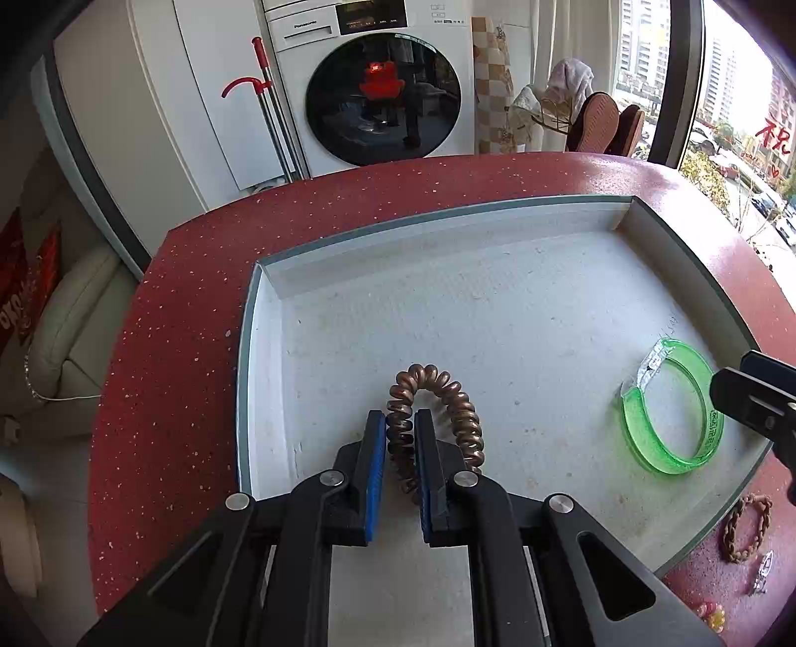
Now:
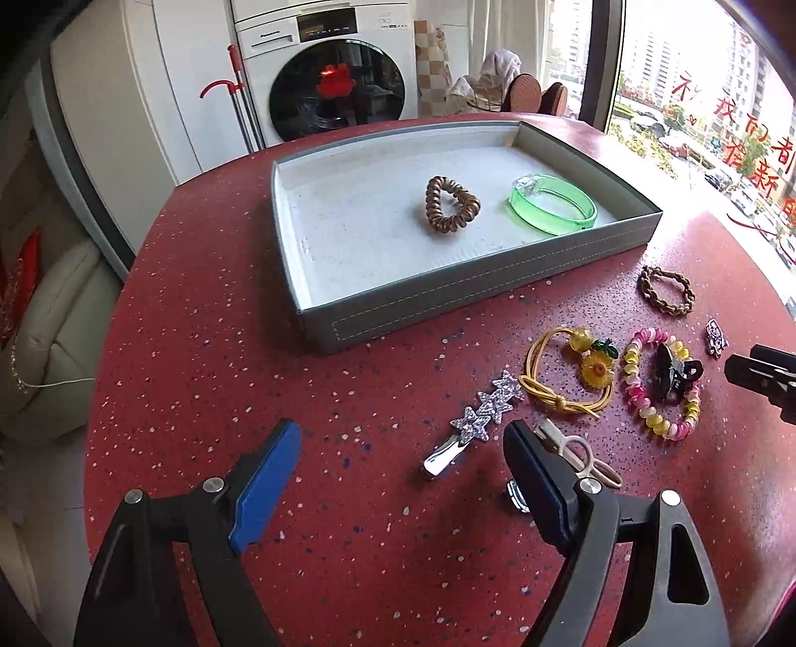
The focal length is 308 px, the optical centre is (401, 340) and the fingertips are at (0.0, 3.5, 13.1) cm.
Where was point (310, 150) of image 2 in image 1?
[314, 244]
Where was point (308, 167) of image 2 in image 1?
[311, 269]
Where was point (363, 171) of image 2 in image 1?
[397, 277]
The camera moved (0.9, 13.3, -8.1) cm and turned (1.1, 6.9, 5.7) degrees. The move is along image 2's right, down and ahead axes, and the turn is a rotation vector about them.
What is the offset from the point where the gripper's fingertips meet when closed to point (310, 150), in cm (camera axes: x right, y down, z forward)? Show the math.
Same point in image 1: (314, 244)
Lens distortion: too large to triangulate
Depth ≈ 24.4 cm
Right of the camera ≈ -8.7 cm
Down from the camera ≈ -18.1 cm
From the fingertips = (right, down, depth) - fingertips = (-8.7, -18.1, 24.4) - (0.0, 3.5, 13.1) = (-8.7, -21.6, 11.3) cm
Would closing now pinch that exact spot? no
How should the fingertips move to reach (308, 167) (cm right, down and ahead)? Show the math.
Same point in image 1: (311, 269)
Lens distortion: too large to triangulate
Depth ≈ 25.2 cm
Right of the camera ≈ -8.9 cm
Down from the camera ≈ -16.6 cm
From the fingertips = (right, down, depth) - fingertips = (-8.9, -16.6, 25.2) - (0.0, 3.5, 13.1) = (-8.9, -20.1, 12.1) cm
Would closing now pinch that exact spot? no
